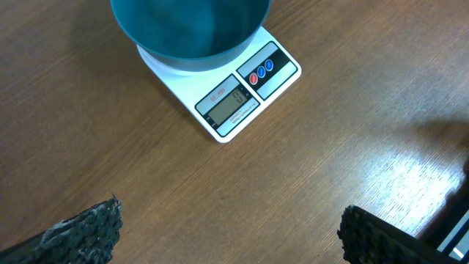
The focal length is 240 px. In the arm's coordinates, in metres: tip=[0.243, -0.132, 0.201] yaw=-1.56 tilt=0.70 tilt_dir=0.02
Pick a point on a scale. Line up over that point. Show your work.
Scale: pixel (225, 94)
Where the gripper would land: (235, 199)
Gap right in the picture: about -0.014 m
Gap up in the picture: about 0.132 m
Picture right, in the arm's axes = (cos(yaw), sin(yaw)) = (cos(-1.56), sin(-1.56)) = (0.011, -1.000)
Picture up, in the arm's axes = (-sin(yaw), cos(yaw)) = (1.000, 0.011)
Move = gap right * picture right + gap up * picture up = -0.014 * (0.011, -1.000) + 0.132 * (1.000, 0.011) = (0.132, 0.015) m
Target = tip + move = (0.243, -0.132) + (0.132, 0.015) = (0.375, -0.117) m
Length of the move = sqrt(0.132^2 + 0.015^2) = 0.133 m
Lined up before the move (within 0.02 m)? 0.133 >= 0.02, so no
